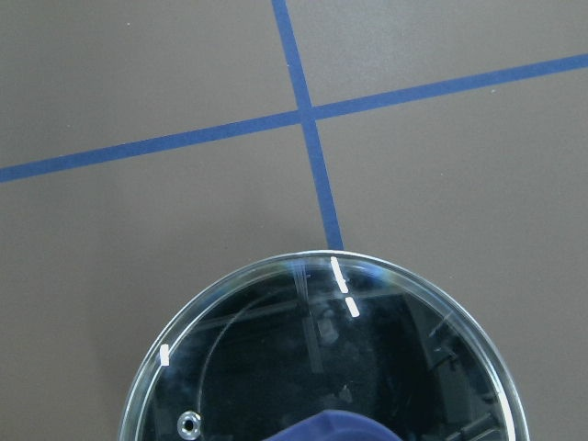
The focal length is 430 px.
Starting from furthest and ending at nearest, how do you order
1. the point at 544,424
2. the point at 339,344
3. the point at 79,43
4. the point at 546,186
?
1. the point at 79,43
2. the point at 546,186
3. the point at 544,424
4. the point at 339,344

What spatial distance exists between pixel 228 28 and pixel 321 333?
8.87 inches

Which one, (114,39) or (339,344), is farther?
(114,39)

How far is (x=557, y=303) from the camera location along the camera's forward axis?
0.278m

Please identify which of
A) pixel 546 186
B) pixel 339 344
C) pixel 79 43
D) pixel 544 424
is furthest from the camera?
pixel 79 43

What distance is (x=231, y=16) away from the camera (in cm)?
31.3

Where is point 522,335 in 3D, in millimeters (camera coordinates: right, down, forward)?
(147, 73, 274)

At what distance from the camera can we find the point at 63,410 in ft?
0.883

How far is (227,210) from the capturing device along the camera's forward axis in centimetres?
28.9

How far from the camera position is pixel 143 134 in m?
0.298

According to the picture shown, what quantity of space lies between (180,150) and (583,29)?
0.304m

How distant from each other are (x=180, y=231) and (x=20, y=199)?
0.372 feet

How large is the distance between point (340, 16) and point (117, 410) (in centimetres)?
30.9

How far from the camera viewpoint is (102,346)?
27.6cm

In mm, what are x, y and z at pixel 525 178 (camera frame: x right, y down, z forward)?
(158, -30, 291)

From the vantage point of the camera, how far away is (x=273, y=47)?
1.011 feet

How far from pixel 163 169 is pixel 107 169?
4.0 cm

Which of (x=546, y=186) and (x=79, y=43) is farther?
(x=79, y=43)

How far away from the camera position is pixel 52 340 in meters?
0.276

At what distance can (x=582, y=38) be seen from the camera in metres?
0.307

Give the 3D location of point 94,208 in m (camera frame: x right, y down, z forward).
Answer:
(-0.136, -0.010, 0.290)

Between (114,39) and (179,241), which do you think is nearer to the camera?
(179,241)

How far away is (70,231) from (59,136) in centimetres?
6.9
